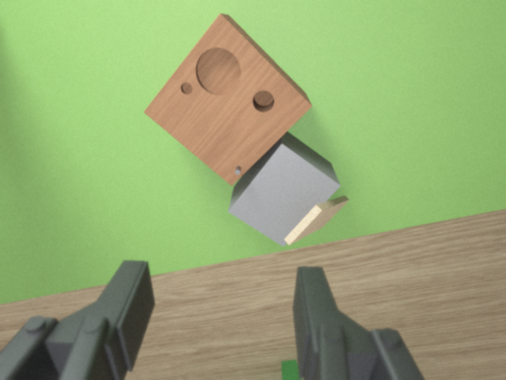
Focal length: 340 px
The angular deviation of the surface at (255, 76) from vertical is 90 deg.
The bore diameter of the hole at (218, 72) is 4.7 cm.
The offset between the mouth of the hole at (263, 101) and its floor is 3.2 cm.
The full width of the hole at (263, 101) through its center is 2.3 cm.
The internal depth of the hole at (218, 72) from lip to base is 0.9 cm.
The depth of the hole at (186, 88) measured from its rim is 0.8 cm.
